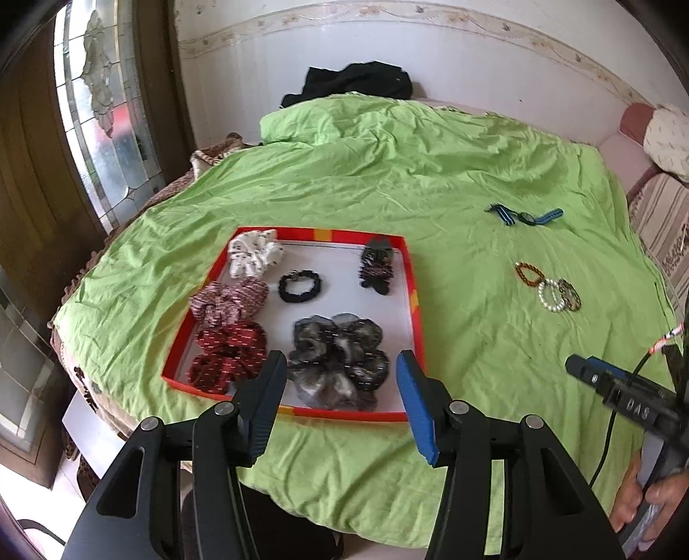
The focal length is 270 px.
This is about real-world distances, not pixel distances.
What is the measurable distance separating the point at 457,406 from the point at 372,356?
0.146 metres

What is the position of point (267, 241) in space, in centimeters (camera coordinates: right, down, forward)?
(-10.7, -6.6, 36.2)

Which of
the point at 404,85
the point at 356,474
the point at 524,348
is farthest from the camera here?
the point at 404,85

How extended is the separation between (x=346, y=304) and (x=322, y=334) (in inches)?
3.73

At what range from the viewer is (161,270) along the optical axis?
348mm

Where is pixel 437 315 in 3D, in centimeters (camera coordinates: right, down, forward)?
(11.9, 3.5, 31.9)

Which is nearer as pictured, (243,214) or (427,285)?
(427,285)

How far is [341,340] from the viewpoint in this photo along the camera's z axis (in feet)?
0.735

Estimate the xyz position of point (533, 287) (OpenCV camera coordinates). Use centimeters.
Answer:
(31.2, 0.0, 35.3)

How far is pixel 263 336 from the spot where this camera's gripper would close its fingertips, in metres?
0.149

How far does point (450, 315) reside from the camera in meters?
0.318

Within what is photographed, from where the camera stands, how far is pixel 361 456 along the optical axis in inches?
7.75

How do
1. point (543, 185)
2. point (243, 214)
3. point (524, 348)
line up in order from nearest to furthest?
point (524, 348) < point (243, 214) < point (543, 185)

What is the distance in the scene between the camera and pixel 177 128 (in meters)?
0.855

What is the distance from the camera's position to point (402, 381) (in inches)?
4.12

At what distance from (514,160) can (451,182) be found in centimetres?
20.4

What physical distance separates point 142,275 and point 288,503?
38.8 cm

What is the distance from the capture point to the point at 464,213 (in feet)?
1.588

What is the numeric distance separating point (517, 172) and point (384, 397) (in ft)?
2.091

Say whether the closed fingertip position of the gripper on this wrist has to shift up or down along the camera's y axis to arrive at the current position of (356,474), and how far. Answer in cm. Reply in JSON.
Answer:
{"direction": "down", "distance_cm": 12.5}

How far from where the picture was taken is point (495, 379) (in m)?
0.251

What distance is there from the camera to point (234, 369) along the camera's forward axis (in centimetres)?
21.7

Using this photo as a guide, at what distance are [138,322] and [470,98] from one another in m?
1.085

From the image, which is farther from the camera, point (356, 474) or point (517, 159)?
point (517, 159)

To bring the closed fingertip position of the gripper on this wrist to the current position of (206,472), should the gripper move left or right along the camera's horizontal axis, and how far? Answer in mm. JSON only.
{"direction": "left", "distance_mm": 34}

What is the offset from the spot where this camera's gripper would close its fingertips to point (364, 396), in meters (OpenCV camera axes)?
(0.019, 0.061, 0.091)

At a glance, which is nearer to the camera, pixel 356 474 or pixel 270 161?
pixel 356 474
